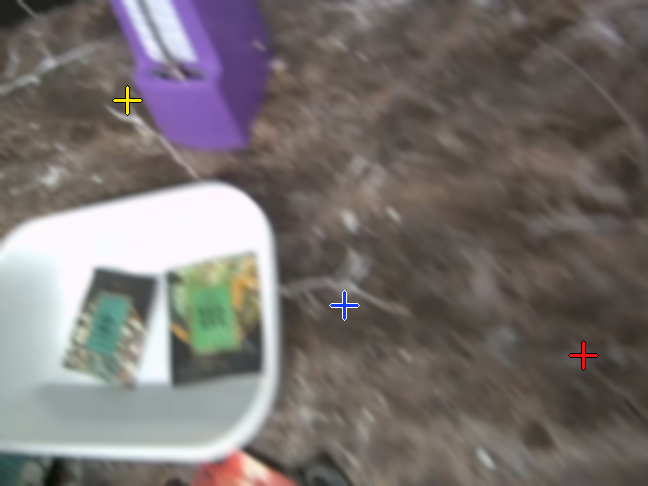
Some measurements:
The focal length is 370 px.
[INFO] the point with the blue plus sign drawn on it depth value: 27.8cm
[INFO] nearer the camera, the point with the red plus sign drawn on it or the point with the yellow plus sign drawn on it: the point with the red plus sign drawn on it
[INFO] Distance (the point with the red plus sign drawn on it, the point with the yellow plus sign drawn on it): 43.3cm
